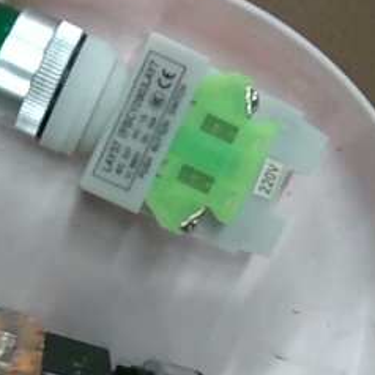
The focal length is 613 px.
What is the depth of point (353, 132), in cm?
15.0
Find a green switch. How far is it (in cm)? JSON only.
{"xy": [132, 125], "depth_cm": 13.0}
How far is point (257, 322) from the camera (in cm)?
16.5
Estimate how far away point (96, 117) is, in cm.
13.4
